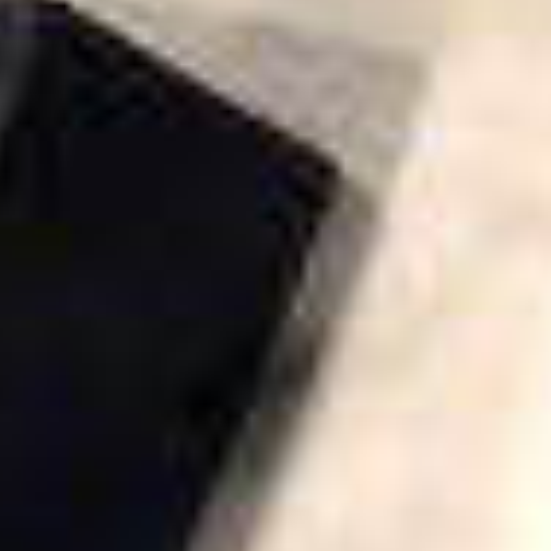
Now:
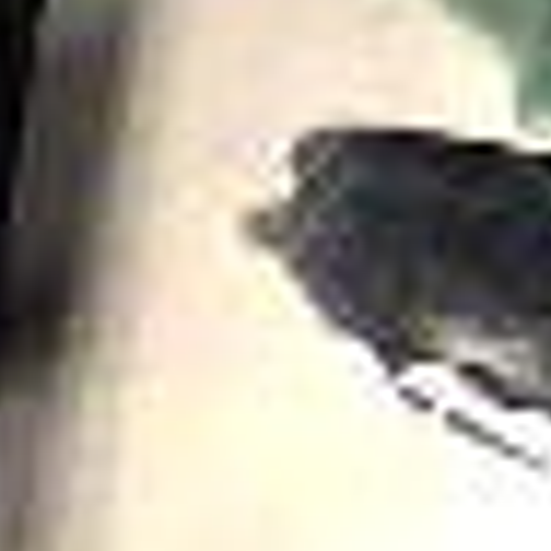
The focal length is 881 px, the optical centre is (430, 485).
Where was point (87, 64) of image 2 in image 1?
out of view
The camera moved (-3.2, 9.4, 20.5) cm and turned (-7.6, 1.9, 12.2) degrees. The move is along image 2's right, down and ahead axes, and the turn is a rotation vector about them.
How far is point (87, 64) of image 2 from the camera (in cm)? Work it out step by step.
Match in image 1: out of view, so can't triangulate
Depth by eye ≈ 14.3 cm
